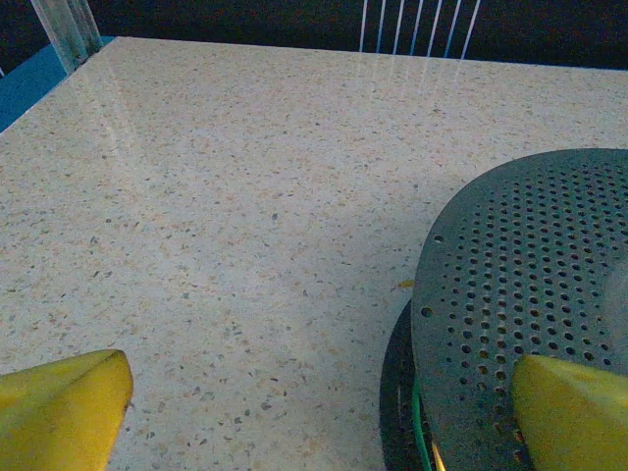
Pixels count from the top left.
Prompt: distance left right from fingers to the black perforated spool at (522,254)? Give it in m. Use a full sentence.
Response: Relative to the jaws, the side-to-side position of the black perforated spool at (522,254) is 0.067 metres right.

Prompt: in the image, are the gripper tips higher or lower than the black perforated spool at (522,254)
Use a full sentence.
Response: In the image, the gripper tips appear lower than the black perforated spool at (522,254).

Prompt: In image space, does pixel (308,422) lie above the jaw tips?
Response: No.

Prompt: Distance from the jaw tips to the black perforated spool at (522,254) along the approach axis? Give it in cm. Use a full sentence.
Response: The forward offset of the black perforated spool at (522,254) from the gripper's fingertips along the gripper's pointing direction is 4.3 centimetres.

